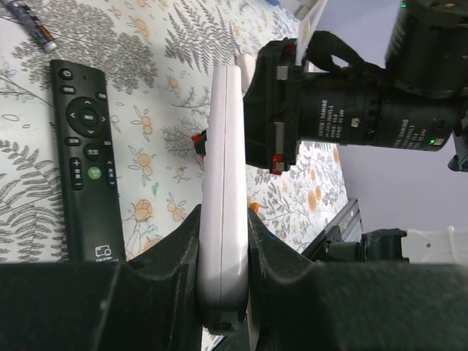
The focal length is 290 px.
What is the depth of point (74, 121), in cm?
19.3
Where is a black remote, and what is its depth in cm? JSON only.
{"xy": [91, 208], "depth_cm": 19.4}
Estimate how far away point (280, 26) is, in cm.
54.3
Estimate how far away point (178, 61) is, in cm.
30.5
